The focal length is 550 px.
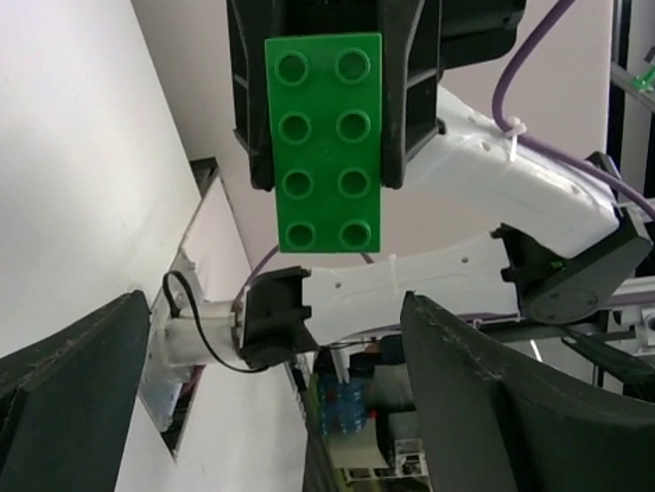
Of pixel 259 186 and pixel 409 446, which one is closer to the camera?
pixel 259 186

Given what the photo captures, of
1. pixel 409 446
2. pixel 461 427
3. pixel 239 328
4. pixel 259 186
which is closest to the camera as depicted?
pixel 461 427

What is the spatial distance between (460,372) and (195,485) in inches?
22.58

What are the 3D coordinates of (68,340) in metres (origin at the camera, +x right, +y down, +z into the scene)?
(-0.051, 0.019, 0.105)

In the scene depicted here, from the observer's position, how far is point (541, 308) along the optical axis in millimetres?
481

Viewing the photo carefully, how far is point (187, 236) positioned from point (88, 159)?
0.672 feet

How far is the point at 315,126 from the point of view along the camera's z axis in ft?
0.50

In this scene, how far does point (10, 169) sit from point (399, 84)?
0.33 m

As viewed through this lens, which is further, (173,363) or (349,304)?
(173,363)

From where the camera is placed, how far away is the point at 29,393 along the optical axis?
3.21 inches

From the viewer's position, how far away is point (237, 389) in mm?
770

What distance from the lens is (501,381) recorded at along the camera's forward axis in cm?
8.6

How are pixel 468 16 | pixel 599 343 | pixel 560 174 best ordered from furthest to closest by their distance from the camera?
pixel 599 343, pixel 560 174, pixel 468 16

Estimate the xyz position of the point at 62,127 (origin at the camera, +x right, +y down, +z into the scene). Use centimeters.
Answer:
(-22.4, -10.0, 44.6)

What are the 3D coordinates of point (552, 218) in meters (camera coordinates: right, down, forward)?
(0.168, -0.021, 0.418)

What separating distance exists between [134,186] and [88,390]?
0.49 meters

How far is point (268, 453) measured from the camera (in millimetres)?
868

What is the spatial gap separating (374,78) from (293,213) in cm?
4.5

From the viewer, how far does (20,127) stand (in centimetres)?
39.4

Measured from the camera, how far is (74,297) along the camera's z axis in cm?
43.1

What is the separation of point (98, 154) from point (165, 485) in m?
0.33

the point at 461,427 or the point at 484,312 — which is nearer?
the point at 461,427

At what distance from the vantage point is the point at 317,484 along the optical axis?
172.18 inches
